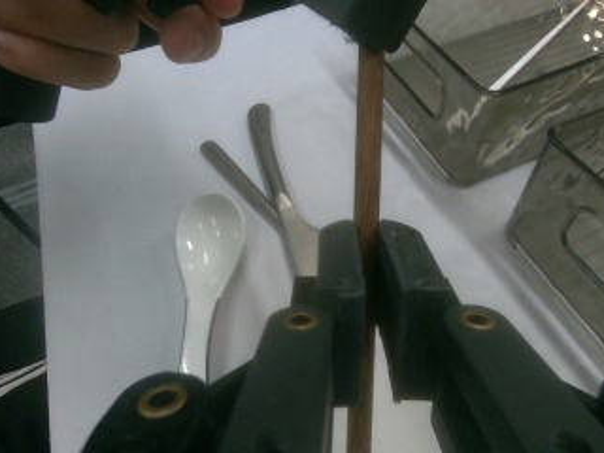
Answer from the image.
From the lens, the point at 272,80 is about 353 mm away.
The distance between the lens and the point at 521,25 is 362 mm.
The straight-line distance between the point at 272,80 and the point at 521,25 is 235 mm.
Looking through the camera, the point at 48,310 is about 250 mm away.
